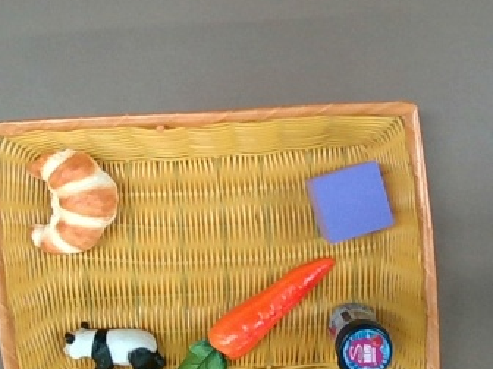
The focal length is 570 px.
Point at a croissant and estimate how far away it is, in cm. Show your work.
Pixel: (84, 192)
Edge pixels: (72, 151), (76, 252)
Apparent span = sqrt((76 - 72)**2 + (252 - 151)**2) = 101 px
True span ~ 9.4 cm
Depth = focal length * true span / apparent span = 570 * 9.4 / 101 = 53.0 cm
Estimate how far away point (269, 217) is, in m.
0.571
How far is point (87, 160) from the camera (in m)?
0.531
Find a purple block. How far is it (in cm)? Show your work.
Pixel: (348, 196)
Edge pixels: (314, 213), (384, 192)
Apparent span = sqrt((384 - 314)**2 + (213 - 192)**2) = 73 px
True span ~ 6.5 cm
Depth = focal length * true span / apparent span = 570 * 6.5 / 73 = 50.8 cm
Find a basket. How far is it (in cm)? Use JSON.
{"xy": [214, 221], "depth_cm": 57.0}
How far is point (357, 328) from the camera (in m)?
0.494
